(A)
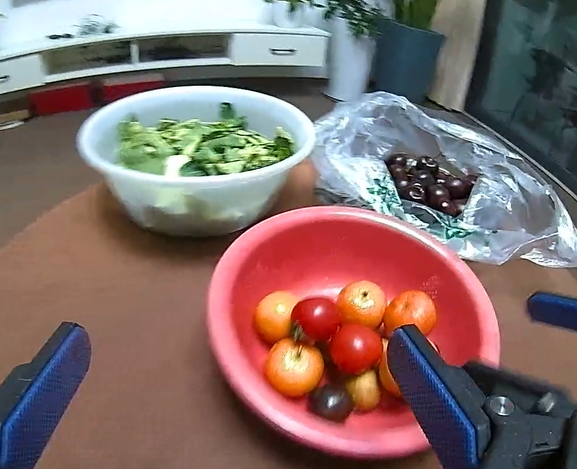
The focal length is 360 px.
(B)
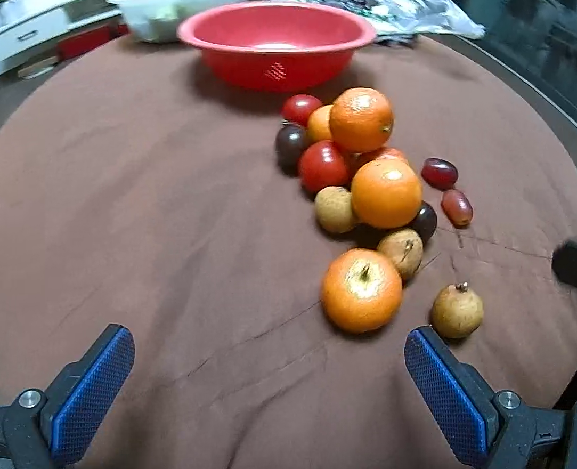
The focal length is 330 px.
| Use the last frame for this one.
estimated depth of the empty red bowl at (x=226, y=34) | 32.4cm |
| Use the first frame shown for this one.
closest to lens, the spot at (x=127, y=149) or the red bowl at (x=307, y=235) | the red bowl at (x=307, y=235) |
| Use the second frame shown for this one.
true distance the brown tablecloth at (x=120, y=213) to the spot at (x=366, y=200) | 14.7cm |
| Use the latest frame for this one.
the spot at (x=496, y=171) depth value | 23.6cm |
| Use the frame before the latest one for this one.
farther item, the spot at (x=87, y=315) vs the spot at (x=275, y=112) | the spot at (x=275, y=112) |
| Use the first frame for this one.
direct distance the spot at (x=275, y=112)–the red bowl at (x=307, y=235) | 18.8cm |
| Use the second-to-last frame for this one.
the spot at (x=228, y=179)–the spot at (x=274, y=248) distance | 6.0cm |
